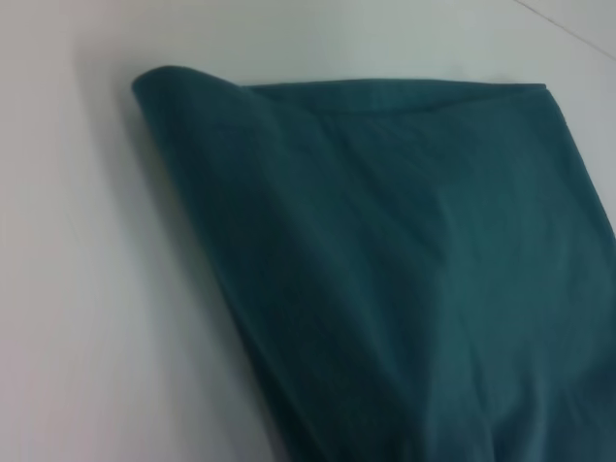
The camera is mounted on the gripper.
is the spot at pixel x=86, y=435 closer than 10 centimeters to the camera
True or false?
False
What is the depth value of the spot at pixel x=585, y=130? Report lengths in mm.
About 424 millimeters
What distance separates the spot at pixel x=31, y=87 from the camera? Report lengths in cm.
About 17.7 centimeters
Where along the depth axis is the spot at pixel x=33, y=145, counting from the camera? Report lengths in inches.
About 6.8 inches
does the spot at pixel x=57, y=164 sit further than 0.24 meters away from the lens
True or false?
False
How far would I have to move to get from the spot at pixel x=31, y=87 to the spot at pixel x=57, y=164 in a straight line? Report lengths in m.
About 0.024 meters
